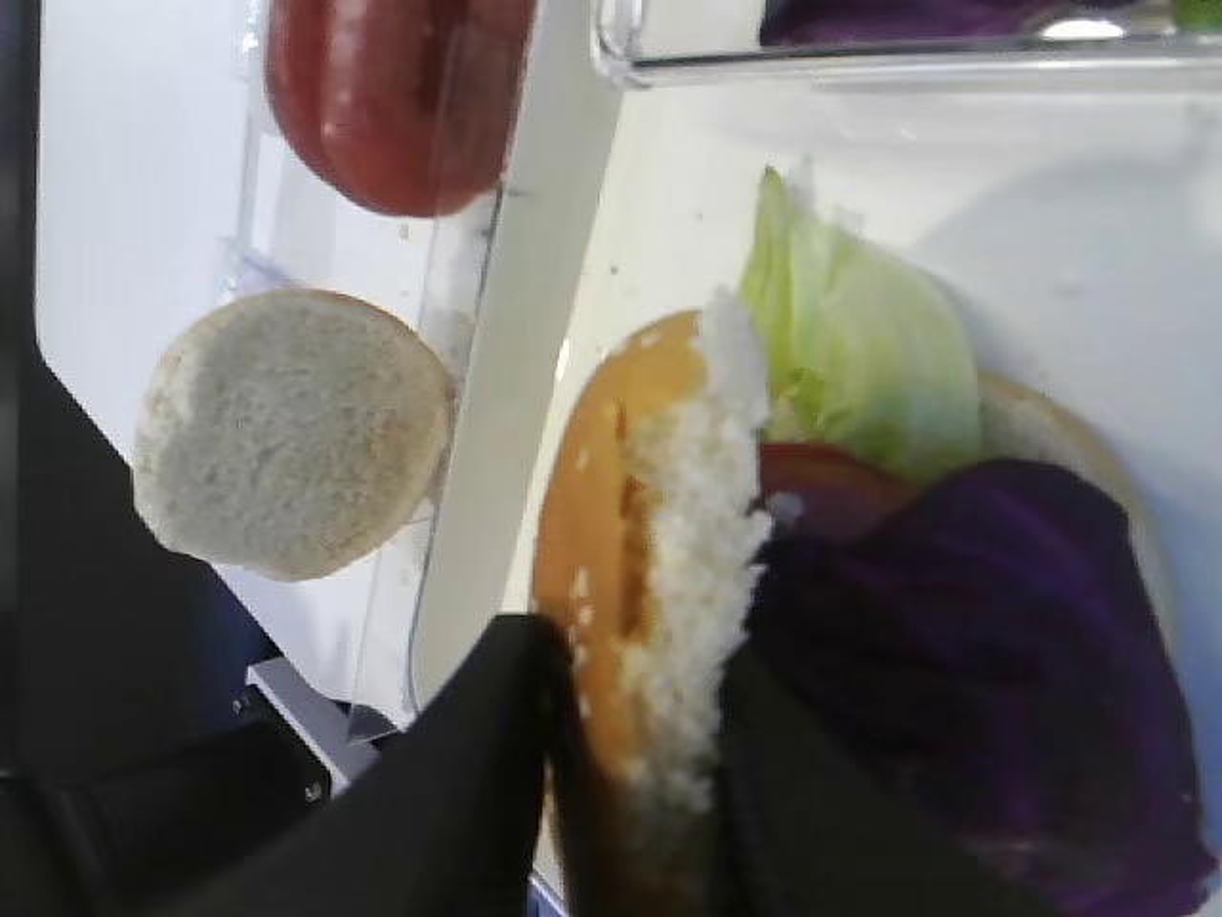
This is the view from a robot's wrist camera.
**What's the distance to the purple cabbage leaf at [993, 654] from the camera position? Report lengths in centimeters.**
13.0 cm

